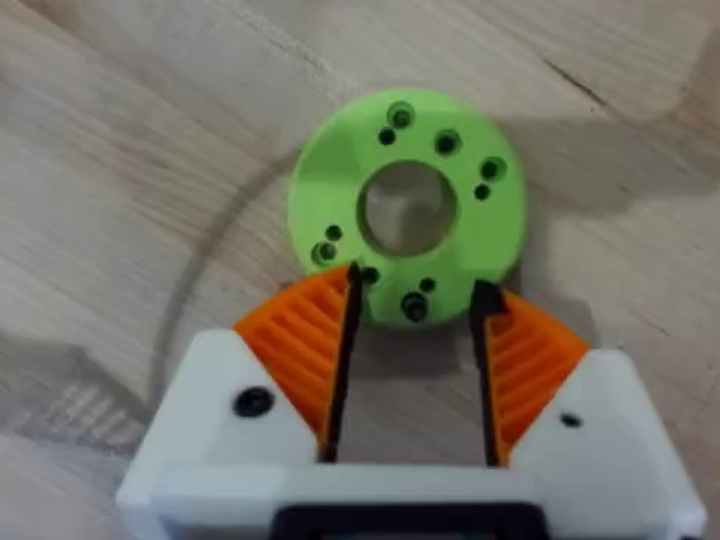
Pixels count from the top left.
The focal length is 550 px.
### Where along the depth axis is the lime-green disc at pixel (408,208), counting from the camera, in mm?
215 mm or so.

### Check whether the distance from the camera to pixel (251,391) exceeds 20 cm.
No

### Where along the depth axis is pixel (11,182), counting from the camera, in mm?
It's 228 mm away.

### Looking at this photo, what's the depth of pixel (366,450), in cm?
Looks like 23.5 cm.

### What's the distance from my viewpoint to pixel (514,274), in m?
Roughly 0.218 m from the viewpoint.

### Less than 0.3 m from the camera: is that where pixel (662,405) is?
Yes

